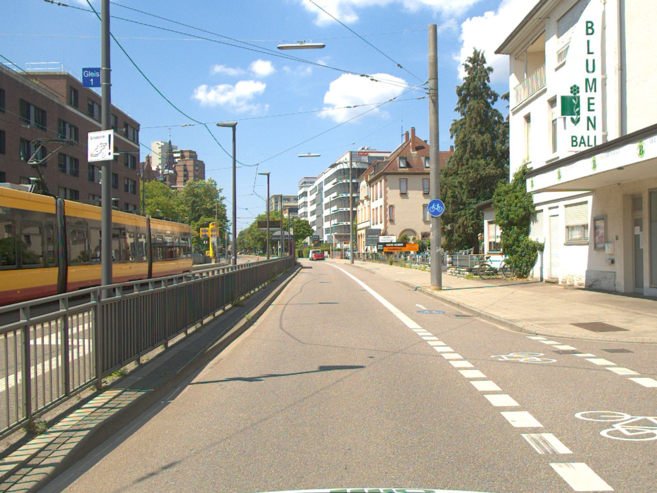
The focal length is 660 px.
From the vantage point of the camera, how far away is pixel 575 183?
1878 centimetres

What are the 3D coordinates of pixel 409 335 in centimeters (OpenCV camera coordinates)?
(144, 150, 1174)

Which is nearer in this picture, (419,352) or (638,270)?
(419,352)

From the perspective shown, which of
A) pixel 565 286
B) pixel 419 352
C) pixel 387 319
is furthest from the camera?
pixel 565 286

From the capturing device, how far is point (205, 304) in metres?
12.4

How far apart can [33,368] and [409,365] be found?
4.77 m

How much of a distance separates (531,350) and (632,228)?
11.2 metres

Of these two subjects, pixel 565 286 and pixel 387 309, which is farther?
pixel 565 286

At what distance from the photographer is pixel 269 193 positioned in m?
30.2

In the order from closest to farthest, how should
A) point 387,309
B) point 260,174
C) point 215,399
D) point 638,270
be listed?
point 215,399 → point 387,309 → point 638,270 → point 260,174

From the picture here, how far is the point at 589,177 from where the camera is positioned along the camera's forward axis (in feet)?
56.3

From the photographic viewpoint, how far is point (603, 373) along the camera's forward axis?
7.73m

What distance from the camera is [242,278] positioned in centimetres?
1839

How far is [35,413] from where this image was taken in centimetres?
510

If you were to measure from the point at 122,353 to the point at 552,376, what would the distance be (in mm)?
4810

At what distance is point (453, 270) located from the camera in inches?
1329

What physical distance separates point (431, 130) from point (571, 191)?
5529mm

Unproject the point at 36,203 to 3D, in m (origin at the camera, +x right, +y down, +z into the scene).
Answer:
(-8.57, -1.19, 19.70)

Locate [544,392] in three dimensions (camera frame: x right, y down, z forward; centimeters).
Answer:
(220, 142, 671)

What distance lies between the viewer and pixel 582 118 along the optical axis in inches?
783

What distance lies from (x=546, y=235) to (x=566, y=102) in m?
6.87

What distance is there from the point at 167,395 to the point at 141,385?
31 centimetres

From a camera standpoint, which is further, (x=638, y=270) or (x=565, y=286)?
(x=565, y=286)
